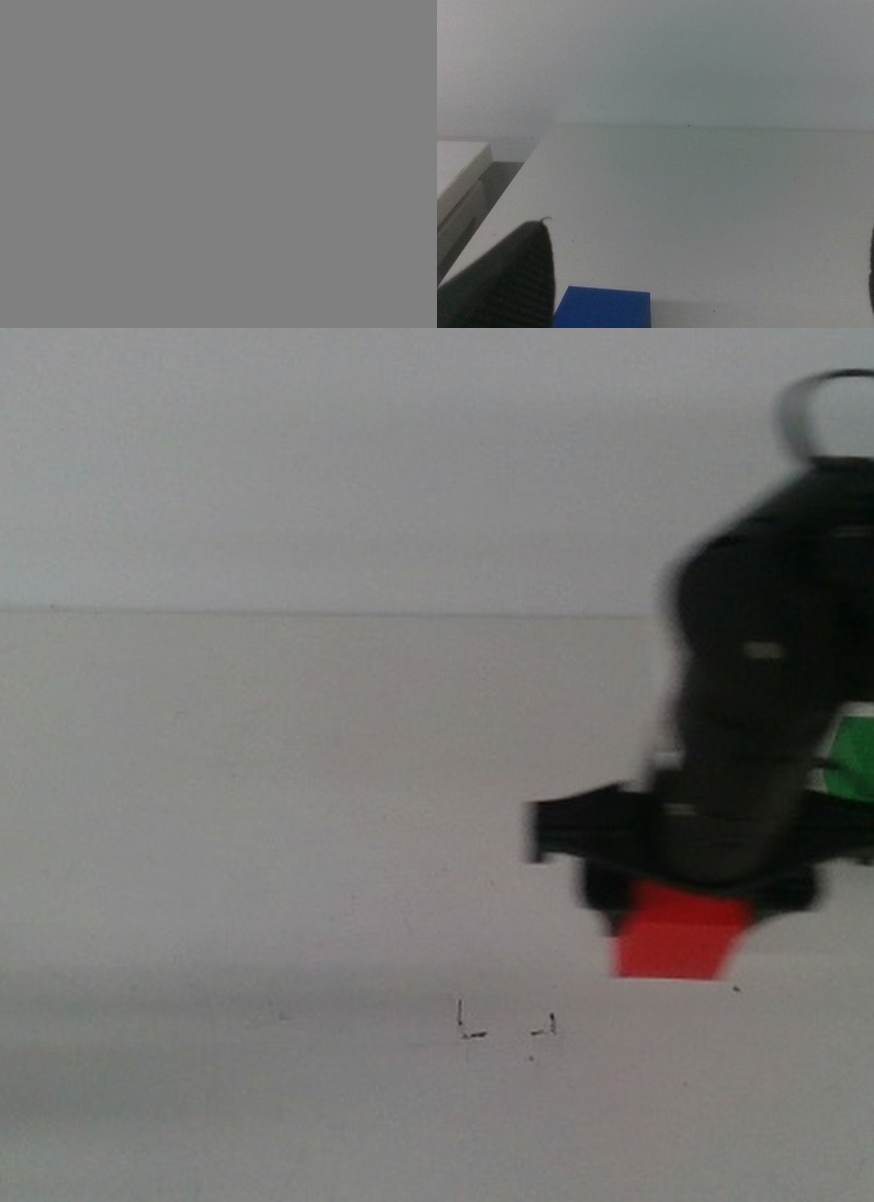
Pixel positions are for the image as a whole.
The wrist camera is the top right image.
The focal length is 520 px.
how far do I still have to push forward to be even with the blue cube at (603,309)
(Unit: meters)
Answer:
Roughly 0.140m ahead of the tips.
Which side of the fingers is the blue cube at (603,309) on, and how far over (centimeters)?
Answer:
Maybe 5.7cm left.
